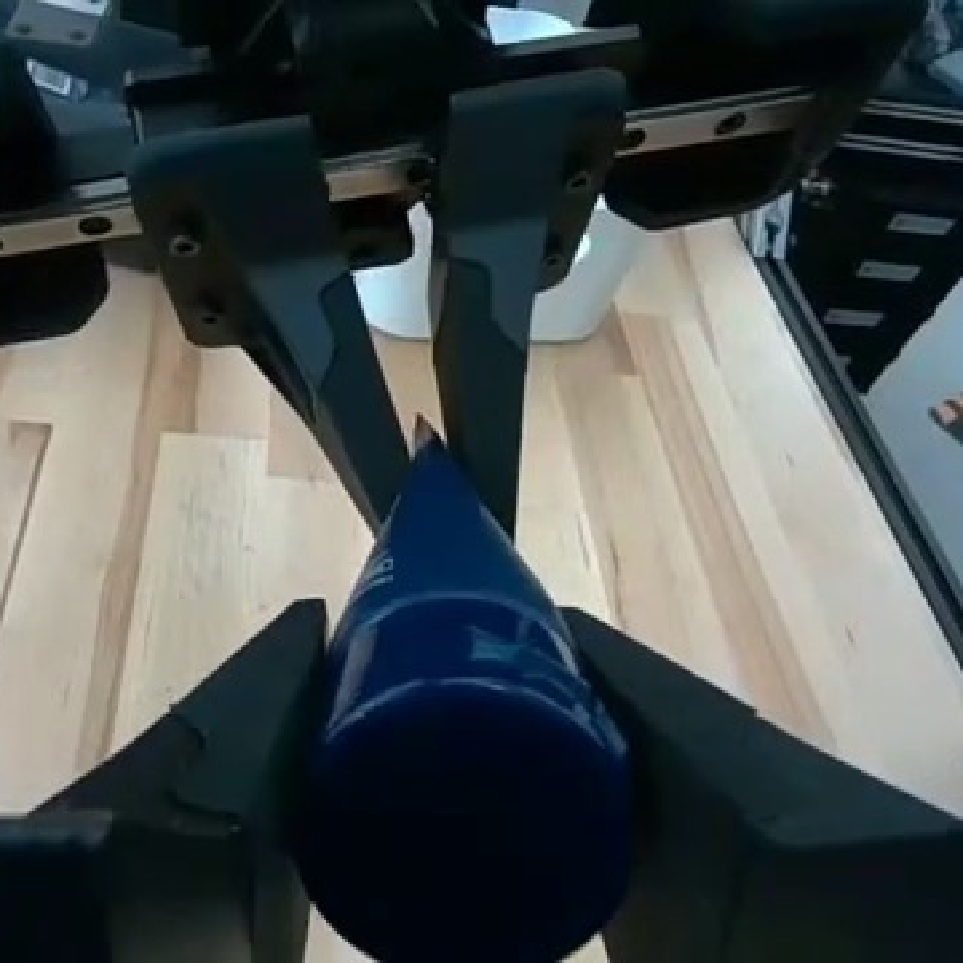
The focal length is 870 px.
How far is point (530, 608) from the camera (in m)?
0.085
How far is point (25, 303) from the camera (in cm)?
18.0
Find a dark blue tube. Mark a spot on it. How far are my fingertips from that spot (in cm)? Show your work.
Where the fingertips would meet: pixel (435, 640), depth ≈ 11.0 cm
Dark blue tube: pixel (464, 846), depth ≈ 7.1 cm
Forward = object depth - fingertip depth = 7.1 - 11.0 = -3.9 cm
Right of the fingertips ≈ -0.1 cm
Down from the fingertips ≈ 1.0 cm
Straight-line distance = sqrt(forward^2 + right^2 + down^2) = sqrt((-3.9)^2 + (-0.1)^2 + 1.0^2) = 4.0 cm
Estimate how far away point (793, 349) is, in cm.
45.2
